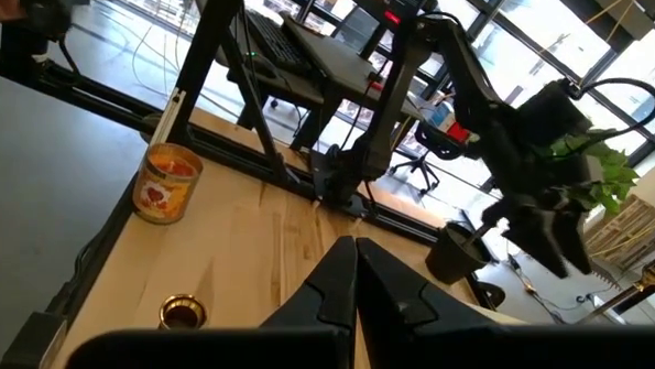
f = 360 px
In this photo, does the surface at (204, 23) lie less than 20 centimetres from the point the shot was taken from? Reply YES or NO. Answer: NO
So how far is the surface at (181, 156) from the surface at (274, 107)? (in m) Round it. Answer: Just about 2.55 metres.
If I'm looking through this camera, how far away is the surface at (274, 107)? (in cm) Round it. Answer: It's 298 centimetres away.
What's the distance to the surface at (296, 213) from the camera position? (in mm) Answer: Close to 698 millimetres.
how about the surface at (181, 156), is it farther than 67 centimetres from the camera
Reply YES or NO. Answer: NO
